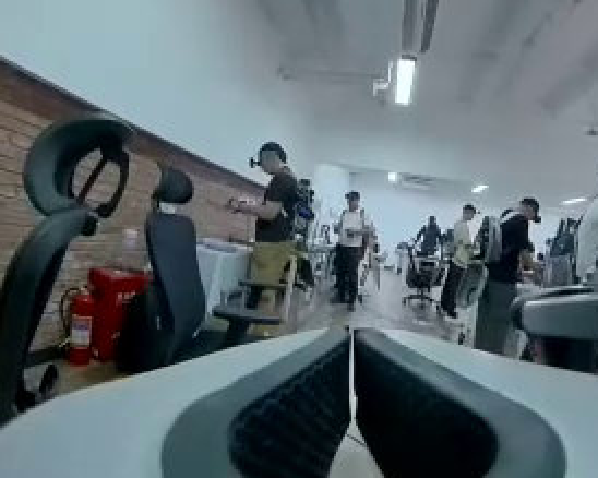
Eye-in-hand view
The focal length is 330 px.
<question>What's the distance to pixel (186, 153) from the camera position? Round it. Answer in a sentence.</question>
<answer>The scene depth at pixel (186, 153) is 2.7 m.</answer>
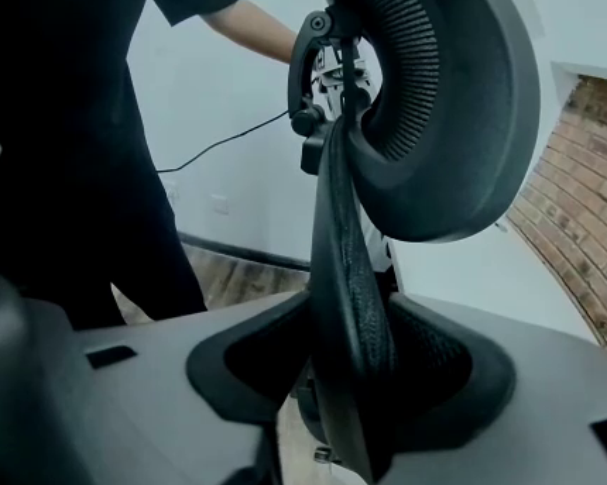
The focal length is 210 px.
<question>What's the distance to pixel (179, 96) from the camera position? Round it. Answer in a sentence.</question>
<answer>The scene depth at pixel (179, 96) is 0.7 m.</answer>
